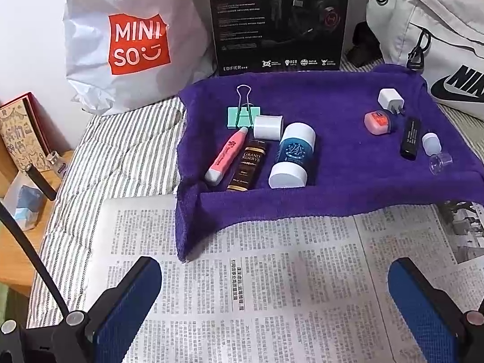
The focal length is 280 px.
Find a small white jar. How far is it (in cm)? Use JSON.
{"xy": [268, 126], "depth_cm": 31.0}
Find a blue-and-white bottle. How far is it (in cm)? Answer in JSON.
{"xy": [293, 155], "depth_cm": 26.6}
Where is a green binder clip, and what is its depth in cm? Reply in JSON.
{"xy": [242, 114], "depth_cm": 33.9}
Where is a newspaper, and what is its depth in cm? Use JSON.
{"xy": [261, 318], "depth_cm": 20.6}
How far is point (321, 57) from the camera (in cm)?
42.8
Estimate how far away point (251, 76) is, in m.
0.37
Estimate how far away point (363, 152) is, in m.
0.32
